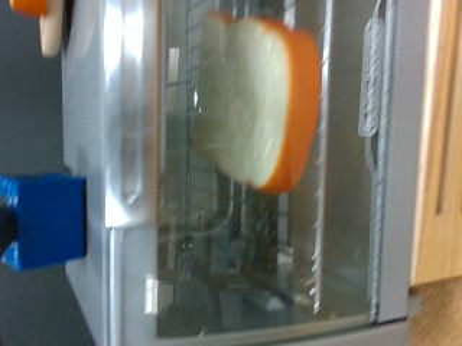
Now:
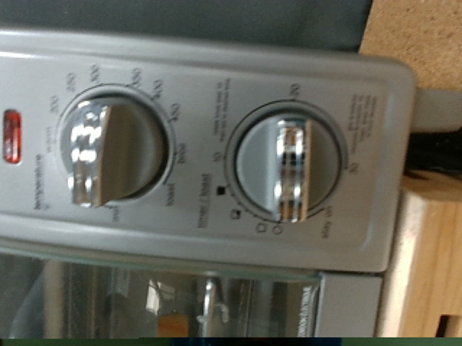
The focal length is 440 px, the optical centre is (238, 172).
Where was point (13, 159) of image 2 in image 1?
out of view
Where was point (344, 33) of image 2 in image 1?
out of view
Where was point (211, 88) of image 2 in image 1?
out of view
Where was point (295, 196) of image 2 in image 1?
out of view
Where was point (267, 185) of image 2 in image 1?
out of view
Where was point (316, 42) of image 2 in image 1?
out of view
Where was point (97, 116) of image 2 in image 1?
out of view
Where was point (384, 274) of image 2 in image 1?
out of view
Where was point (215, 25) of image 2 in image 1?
out of view
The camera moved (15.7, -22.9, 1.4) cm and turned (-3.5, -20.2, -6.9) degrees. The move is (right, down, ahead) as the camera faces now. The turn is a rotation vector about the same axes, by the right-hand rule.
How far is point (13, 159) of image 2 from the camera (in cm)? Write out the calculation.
In image 1: out of view, so can't triangulate
Depth ≈ 16.3 cm
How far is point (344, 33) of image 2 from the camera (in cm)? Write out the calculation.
In image 1: out of view, so can't triangulate
Depth ≈ 40.5 cm
